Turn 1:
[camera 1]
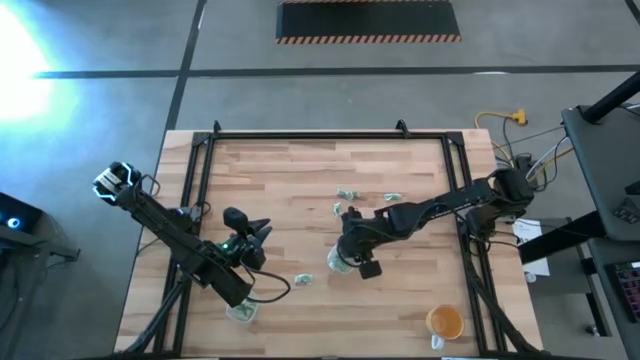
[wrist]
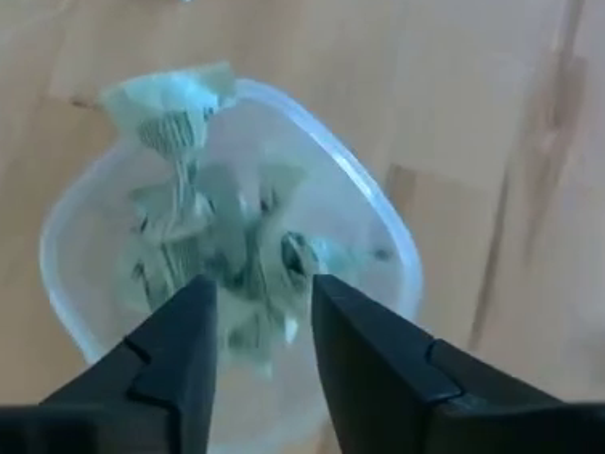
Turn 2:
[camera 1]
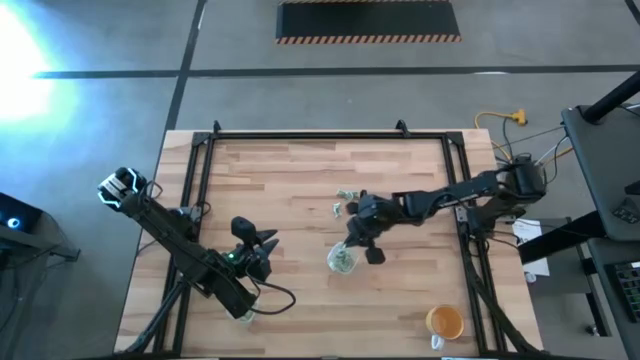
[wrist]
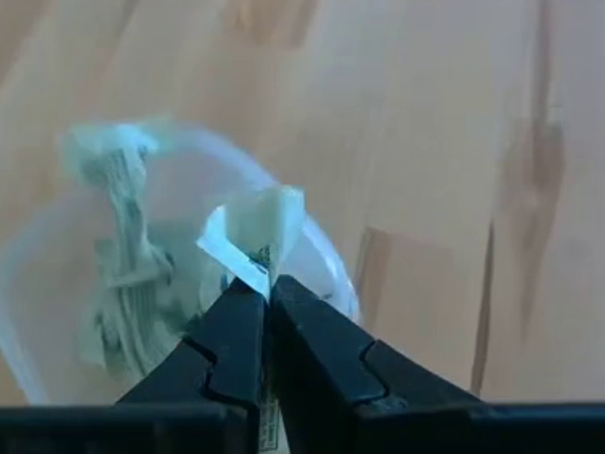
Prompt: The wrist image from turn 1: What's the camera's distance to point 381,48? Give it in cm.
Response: 20.8

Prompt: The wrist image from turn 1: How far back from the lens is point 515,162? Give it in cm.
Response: 21.1

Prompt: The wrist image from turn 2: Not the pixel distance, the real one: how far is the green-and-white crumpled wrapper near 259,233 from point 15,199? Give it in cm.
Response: 14.5

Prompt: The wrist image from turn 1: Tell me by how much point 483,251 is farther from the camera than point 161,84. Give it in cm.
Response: 8.1

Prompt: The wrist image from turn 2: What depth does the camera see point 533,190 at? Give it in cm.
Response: 21.1

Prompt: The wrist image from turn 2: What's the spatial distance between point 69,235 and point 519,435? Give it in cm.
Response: 18.8

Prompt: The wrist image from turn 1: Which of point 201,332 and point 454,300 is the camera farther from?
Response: point 454,300

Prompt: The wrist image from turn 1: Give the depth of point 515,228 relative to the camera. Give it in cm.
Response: 20.8

